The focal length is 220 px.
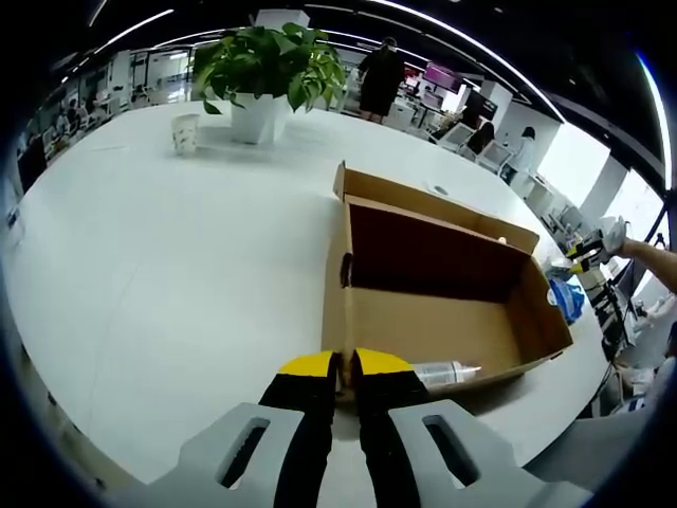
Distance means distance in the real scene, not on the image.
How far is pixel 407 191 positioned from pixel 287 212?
0.197m

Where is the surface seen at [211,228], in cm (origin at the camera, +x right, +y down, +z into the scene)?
(-17.7, -3.0, 25.3)

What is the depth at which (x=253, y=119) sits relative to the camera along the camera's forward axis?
403mm

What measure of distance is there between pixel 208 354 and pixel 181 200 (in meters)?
0.246

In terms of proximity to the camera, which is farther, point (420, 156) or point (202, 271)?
point (420, 156)

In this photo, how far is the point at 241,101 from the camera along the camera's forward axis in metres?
0.352

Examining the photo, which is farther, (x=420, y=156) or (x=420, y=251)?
(x=420, y=156)

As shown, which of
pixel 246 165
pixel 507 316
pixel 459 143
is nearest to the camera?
pixel 507 316

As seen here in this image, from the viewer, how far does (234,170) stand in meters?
0.357

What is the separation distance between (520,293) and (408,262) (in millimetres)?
201

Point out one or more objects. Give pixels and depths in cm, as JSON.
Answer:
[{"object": "shoe box", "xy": [444, 318], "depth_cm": 24.5}]

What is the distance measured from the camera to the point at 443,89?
2520 mm

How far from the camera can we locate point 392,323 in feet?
0.737

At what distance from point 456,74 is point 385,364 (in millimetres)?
3814

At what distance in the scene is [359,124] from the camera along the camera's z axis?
2.677 feet

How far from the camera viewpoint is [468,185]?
646 millimetres

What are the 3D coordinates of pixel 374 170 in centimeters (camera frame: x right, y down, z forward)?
(6.6, -18.6, 49.2)

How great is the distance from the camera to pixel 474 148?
2.544 m
